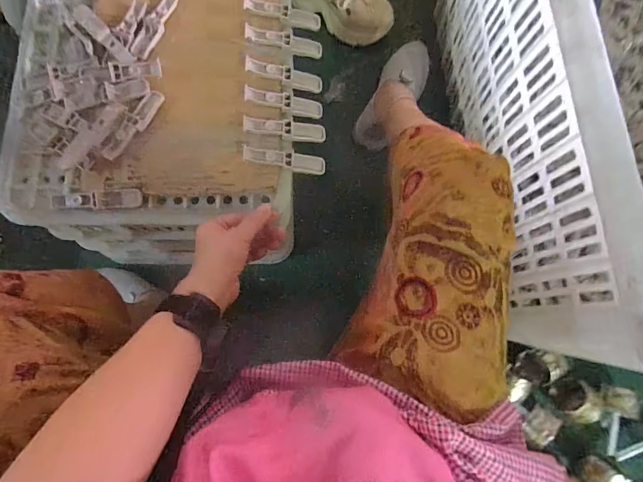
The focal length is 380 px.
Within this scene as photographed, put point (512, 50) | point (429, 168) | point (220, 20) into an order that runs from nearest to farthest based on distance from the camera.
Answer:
1. point (429, 168)
2. point (220, 20)
3. point (512, 50)

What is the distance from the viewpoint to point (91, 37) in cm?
44.6

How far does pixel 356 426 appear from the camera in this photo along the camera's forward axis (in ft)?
0.940

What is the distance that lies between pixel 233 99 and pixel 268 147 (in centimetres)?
9.1

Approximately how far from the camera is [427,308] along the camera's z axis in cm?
37.2

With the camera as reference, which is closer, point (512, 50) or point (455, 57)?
point (512, 50)

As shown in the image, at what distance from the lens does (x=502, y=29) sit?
22.18 inches

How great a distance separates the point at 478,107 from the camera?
2.153 ft

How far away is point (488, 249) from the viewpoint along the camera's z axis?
0.373 meters

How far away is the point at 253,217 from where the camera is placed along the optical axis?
1.389 feet

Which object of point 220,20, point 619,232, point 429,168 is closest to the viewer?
point 619,232

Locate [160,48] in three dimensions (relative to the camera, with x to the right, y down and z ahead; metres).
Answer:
(-0.199, -0.238, 0.460)

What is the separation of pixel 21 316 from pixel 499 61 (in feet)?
2.169

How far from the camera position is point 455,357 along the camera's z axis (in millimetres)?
359

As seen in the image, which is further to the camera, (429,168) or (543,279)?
(543,279)

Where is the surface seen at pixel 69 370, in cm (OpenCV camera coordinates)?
(-21.5, 11.0, 31.3)

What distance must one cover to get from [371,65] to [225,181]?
1.719ft

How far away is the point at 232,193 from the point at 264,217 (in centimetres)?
5.4

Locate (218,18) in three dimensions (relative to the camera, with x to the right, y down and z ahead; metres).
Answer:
(-0.135, -0.288, 0.489)

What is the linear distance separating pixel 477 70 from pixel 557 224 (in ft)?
1.023

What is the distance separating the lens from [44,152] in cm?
44.3

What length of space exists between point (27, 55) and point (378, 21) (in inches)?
24.65

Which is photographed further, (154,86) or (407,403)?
(154,86)
